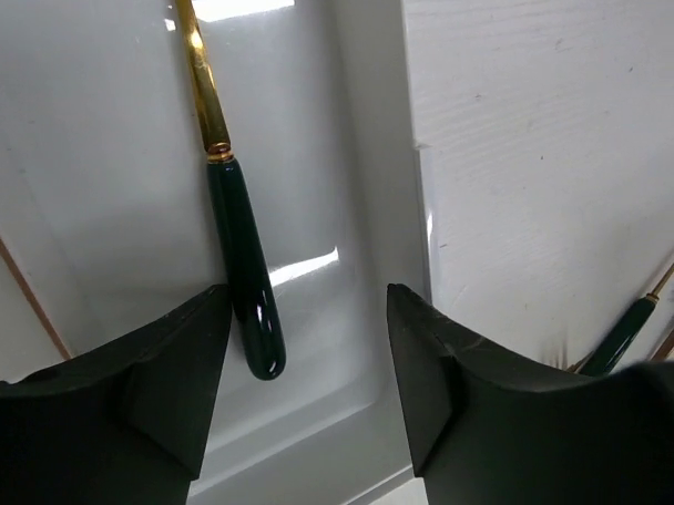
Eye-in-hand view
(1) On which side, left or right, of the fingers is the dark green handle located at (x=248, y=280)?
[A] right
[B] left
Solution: [B] left
